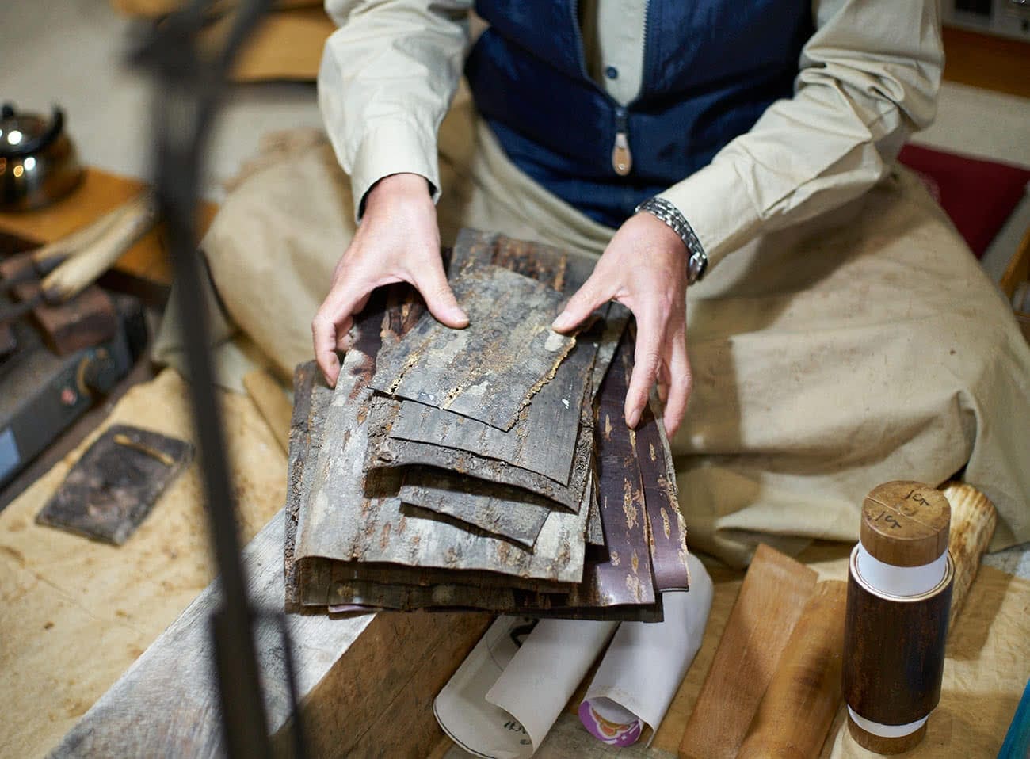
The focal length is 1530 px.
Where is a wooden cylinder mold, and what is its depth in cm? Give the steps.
Position in the image: (896, 615)
Edges: (884, 752), (909, 482)
Size in the image = √((909 - 884)² + (752 - 482)²) = 271 px
Physical size ≈ 18.4 cm
Depth = focal length × physical size / size in the image = 1530 × 18.4 / 271 = 103.9 cm
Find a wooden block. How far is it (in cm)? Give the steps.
Position in the image: (748, 655)
Edges: (703, 758), (789, 558)
Size in the image = √((789 - 703)² + (758 - 558)²) = 218 px
Physical size ≈ 17.3 cm
Depth = focal length × physical size / size in the image = 1530 × 17.3 / 218 = 121.4 cm
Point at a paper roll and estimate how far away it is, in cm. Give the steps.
Position in the image: (648, 665)
Edges: (598, 738), (707, 574)
Size in the image = √((707 - 598)² + (738 - 574)²) = 197 px
Physical size ≈ 15.2 cm
Depth = focal length × physical size / size in the image = 1530 × 15.2 / 197 = 118.1 cm
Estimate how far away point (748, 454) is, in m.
1.320
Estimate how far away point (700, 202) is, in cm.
121.3
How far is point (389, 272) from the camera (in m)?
1.183
